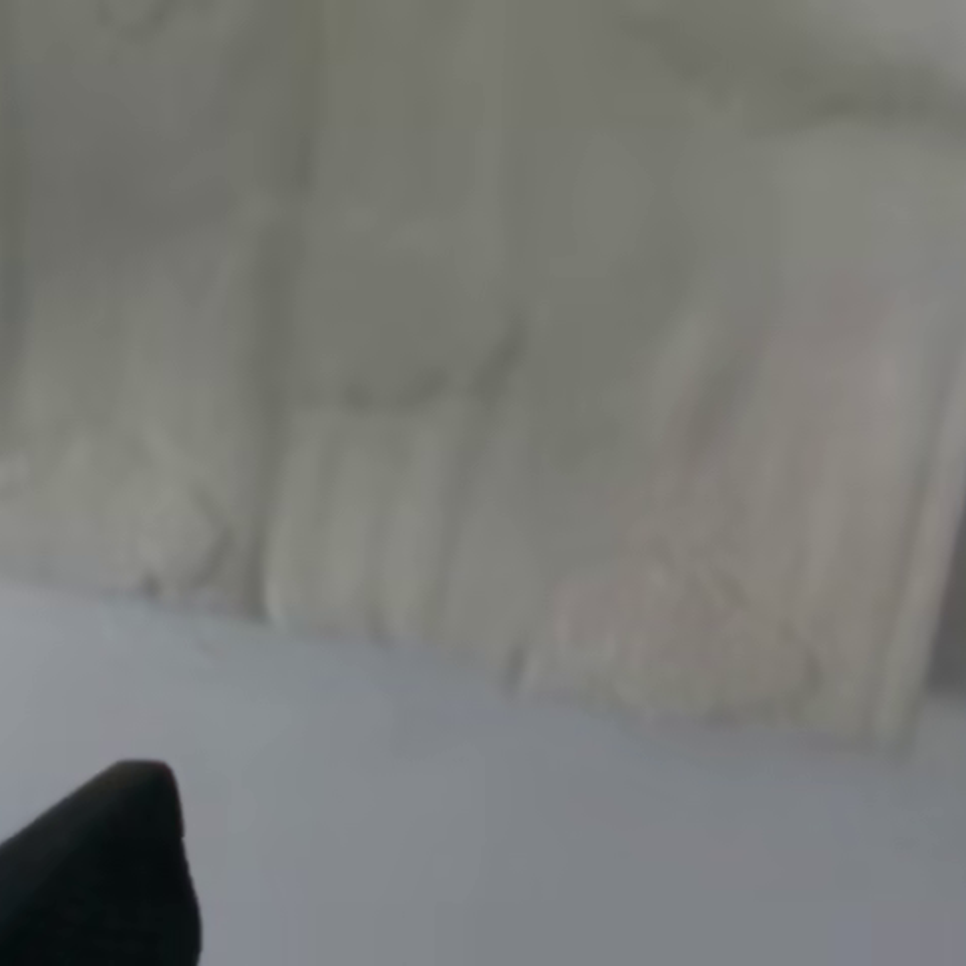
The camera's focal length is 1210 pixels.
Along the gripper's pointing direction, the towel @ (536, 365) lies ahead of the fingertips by 82mm.
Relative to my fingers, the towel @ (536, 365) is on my left.
